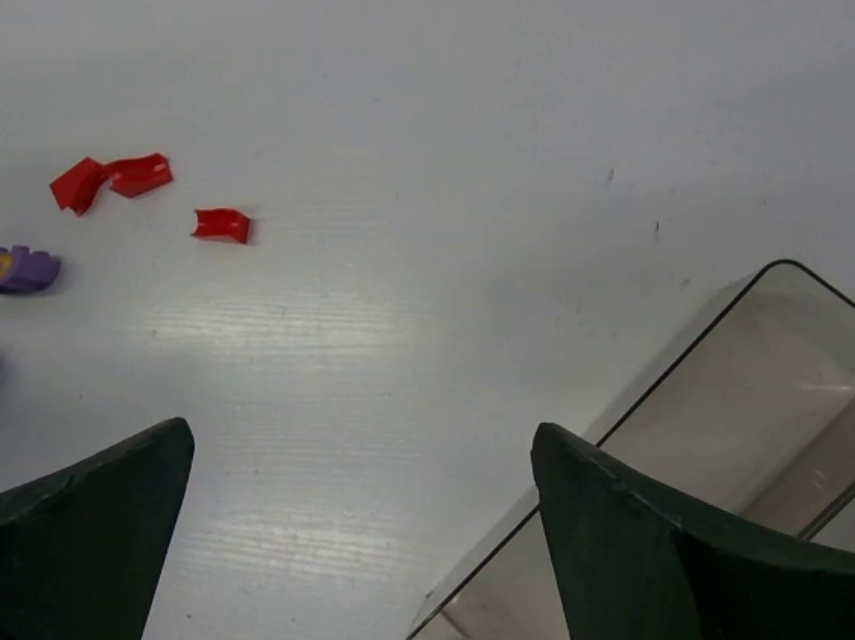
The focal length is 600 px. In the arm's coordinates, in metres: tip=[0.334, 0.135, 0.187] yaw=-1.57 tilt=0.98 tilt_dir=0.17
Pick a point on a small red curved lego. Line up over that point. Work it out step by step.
Small red curved lego: pixel (224, 221)
Where the gripper would land: (457, 422)
Gap right in the image ~ -0.133 m
Gap up in the image ~ 0.116 m
Image right, in the arm's axes = (cos(yaw), sin(yaw)) = (cos(-1.57), sin(-1.57)) = (0.001, -1.000)
Image up, in the arm's axes = (-sin(yaw), cos(yaw)) = (1.000, 0.001)
Move = gap right * image right + gap up * image up = -0.133 * (0.001, -1.000) + 0.116 * (1.000, 0.001) = (0.116, 0.133) m
New position = tip + move = (0.334, 0.135) + (0.116, 0.133) = (0.450, 0.268) m
Length of the move = sqrt(0.116**2 + 0.133**2) = 0.176 m
Lined up already (within 0.02 m)? 0.176 >= 0.02, so no
